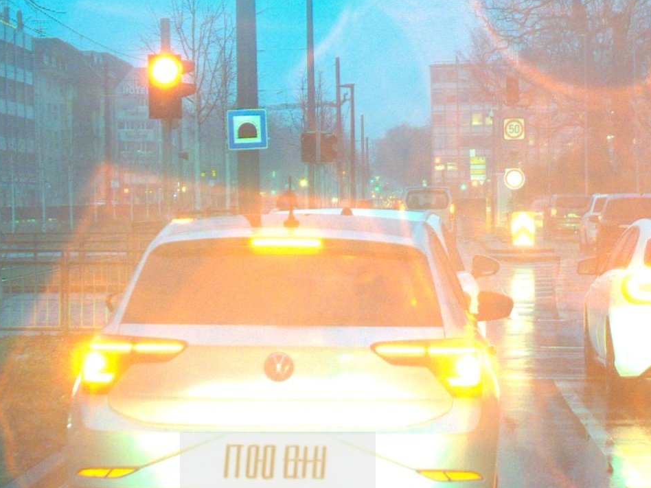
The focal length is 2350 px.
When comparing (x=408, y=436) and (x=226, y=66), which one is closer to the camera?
(x=408, y=436)

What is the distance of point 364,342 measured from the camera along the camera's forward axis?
8858mm

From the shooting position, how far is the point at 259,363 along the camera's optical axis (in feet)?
29.1

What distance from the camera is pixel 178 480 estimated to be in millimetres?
8865

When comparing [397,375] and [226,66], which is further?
[226,66]

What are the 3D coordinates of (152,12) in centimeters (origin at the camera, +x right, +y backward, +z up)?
(-259, -3547, 345)

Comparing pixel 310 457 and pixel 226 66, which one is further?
pixel 226 66

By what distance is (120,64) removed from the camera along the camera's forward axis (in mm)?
35402

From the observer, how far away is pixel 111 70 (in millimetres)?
35381

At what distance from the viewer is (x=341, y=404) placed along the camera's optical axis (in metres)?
8.84

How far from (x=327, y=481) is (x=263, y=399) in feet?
1.28

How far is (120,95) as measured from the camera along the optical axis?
35.6m

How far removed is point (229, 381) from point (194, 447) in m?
0.28

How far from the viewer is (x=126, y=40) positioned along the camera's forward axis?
116 feet

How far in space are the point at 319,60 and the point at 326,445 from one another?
26.8 m

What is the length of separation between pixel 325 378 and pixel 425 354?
1.28ft

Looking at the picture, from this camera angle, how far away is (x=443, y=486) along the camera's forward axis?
8.76 m

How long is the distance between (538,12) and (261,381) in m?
60.9

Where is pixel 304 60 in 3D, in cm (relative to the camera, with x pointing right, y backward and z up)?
(-31, -3559, 275)

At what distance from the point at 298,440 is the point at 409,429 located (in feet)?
1.38

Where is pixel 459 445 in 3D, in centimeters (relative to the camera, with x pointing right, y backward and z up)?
(50, -882, -75)
